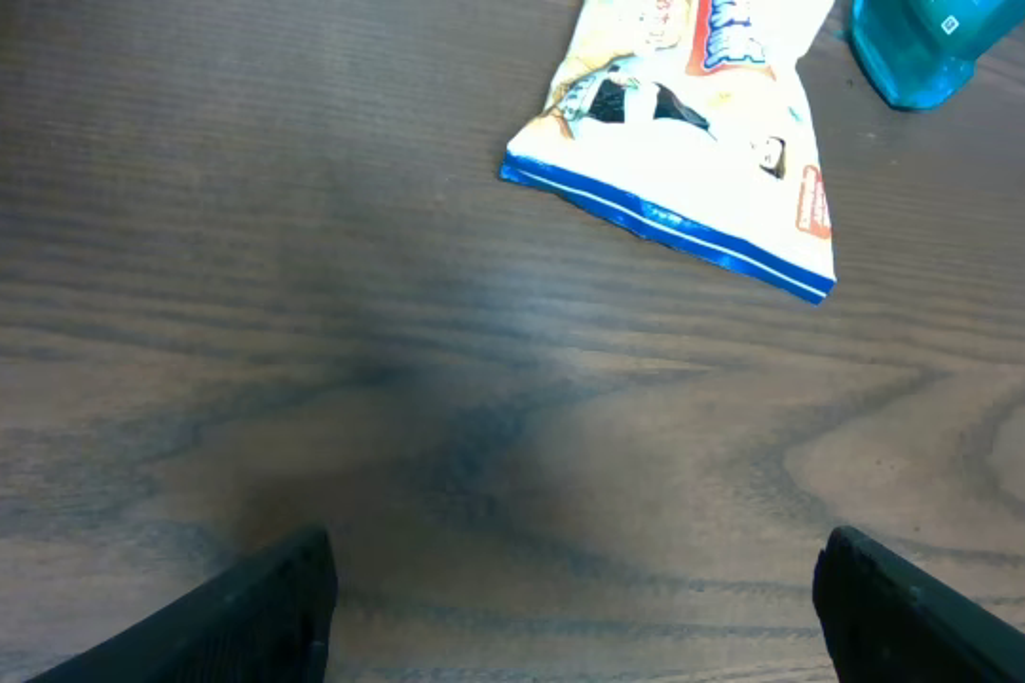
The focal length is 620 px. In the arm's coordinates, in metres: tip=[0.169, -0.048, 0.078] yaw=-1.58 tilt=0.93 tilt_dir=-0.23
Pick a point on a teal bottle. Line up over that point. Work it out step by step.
Teal bottle: at (923, 38)
Where the gripper would land: (475, 593)
Gap right in the picture ~ 0.199 m
Gap up in the picture ~ 0.259 m
Picture right, in the arm's axes = (cos(yaw), sin(yaw)) = (cos(-1.58), sin(-1.58)) = (-0.009, -1.000)
Picture up, in the arm's axes = (-sin(yaw), cos(yaw)) = (1.000, -0.009)
Move = gap right * picture right + gap up * picture up = 0.199 * (-0.009, -1.000) + 0.259 * (1.000, -0.009) = (0.257, -0.201) m
Goal = tip + move = (0.169, -0.048) + (0.257, -0.201) = (0.426, -0.249) m
Length of the move = sqrt(0.257**2 + (-0.201)**2) = 0.326 m
Lined up before the move (within 0.02 m)? 0.326 >= 0.02, so no
